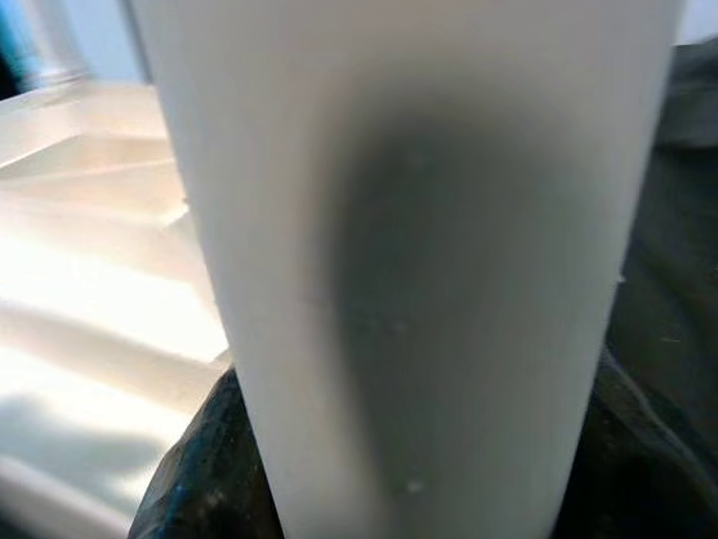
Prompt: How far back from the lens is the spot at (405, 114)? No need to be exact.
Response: It's 5 cm away.

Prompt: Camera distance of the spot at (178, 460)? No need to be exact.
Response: The camera is 6 cm from the spot at (178, 460).

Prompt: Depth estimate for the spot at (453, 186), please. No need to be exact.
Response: Approximately 5 cm.

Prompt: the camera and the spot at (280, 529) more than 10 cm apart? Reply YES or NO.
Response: NO.

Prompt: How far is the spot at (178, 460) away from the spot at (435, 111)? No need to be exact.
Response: About 5 cm apart.

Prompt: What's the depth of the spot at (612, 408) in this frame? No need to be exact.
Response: Roughly 6 cm.

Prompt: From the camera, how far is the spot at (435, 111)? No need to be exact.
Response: That's 5 cm.

